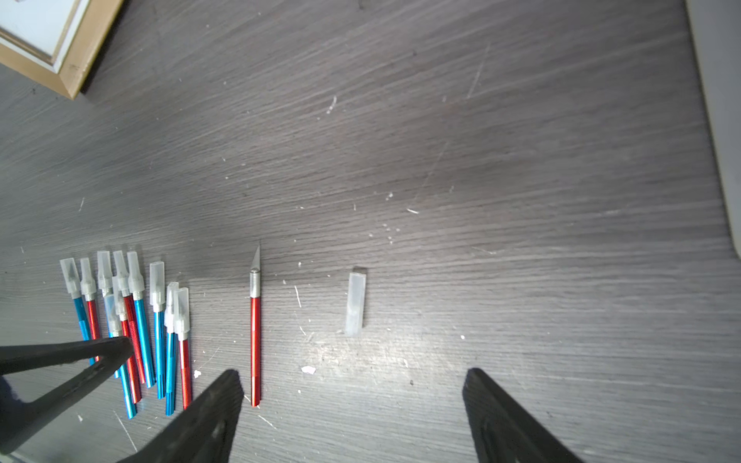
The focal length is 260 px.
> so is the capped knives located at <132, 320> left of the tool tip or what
Yes.
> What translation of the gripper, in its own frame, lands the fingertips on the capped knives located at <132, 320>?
Left: 248 mm, down: 117 mm, forward: 147 mm.
